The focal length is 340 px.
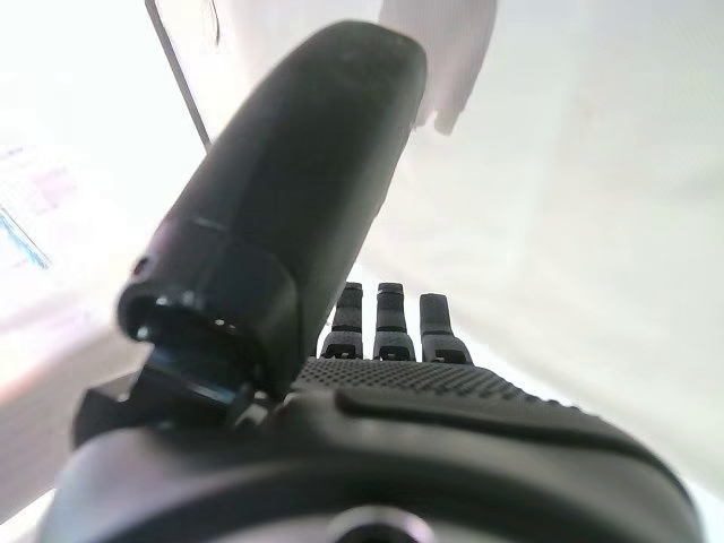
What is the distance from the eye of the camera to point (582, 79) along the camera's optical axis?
0.26m

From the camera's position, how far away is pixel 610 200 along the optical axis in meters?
0.28

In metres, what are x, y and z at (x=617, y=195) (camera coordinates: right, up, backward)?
(0.223, 0.059, -0.272)

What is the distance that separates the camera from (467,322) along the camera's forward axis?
19.46 inches

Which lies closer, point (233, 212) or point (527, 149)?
point (233, 212)

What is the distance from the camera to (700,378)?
0.28 meters

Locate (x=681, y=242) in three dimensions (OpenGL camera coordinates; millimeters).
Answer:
(255, 20, -250)

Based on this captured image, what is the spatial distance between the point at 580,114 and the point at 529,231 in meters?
0.11

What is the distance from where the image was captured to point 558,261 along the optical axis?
33.1 centimetres

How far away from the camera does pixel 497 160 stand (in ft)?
1.12

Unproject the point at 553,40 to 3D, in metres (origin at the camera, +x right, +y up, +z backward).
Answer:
(0.172, 0.180, -0.269)

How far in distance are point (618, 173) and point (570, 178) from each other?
34 millimetres

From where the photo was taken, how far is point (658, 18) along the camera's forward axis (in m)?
0.22

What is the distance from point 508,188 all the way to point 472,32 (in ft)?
0.48

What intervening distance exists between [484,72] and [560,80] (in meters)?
0.07

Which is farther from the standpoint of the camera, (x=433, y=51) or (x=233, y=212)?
(x=433, y=51)

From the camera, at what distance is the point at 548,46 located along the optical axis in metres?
0.27

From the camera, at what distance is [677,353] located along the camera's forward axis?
289 millimetres

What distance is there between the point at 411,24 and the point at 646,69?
0.22 metres

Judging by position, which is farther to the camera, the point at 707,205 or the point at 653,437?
the point at 653,437

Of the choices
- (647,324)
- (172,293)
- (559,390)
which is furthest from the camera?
(559,390)

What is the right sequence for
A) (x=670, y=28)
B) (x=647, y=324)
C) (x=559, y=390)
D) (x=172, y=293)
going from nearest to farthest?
(x=172, y=293) < (x=670, y=28) < (x=647, y=324) < (x=559, y=390)

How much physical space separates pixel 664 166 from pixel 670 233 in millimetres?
50
